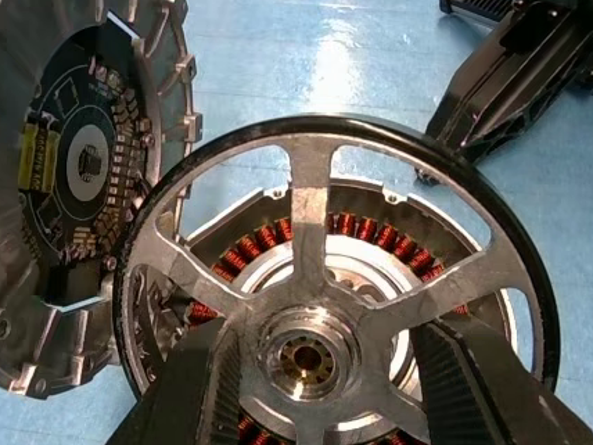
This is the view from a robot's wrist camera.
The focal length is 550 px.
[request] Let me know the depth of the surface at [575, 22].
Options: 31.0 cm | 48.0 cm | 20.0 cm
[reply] 20.0 cm
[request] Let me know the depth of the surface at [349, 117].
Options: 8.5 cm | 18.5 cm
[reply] 8.5 cm
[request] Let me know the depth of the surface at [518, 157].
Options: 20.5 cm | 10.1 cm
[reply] 20.5 cm
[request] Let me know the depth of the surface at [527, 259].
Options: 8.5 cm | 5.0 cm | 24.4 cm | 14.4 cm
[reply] 8.5 cm
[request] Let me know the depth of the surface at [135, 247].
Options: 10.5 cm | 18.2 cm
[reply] 10.5 cm
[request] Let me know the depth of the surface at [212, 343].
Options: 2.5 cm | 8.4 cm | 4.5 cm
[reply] 8.4 cm
